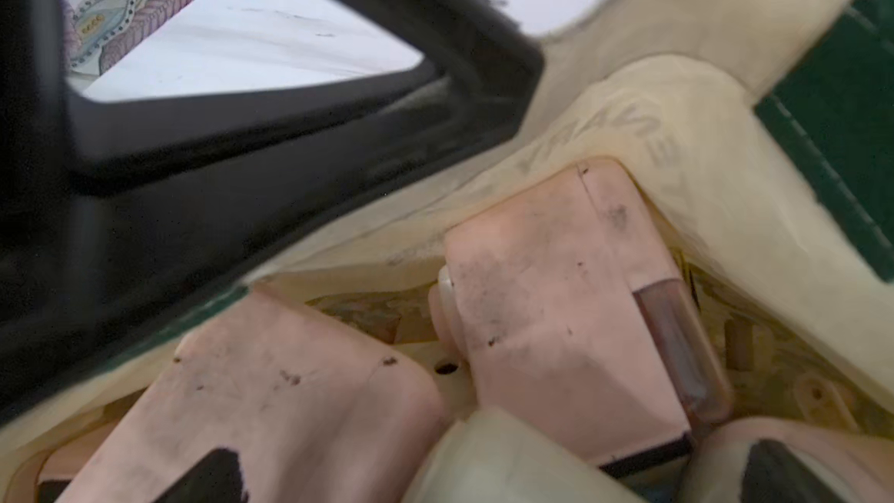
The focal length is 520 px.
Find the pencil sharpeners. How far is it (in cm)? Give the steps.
Position in the image: (561, 311)
Edge pixels: (473, 381), (680, 279)
Apparent span = √((680 - 473)² + (381 - 279)²) = 231 px
Real span ≈ 6.0 cm
Depth = focal length × real span / apparent span = 520 × 6.0 / 231 = 13.5 cm
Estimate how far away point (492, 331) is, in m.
0.141
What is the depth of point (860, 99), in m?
0.089
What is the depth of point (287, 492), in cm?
10.7
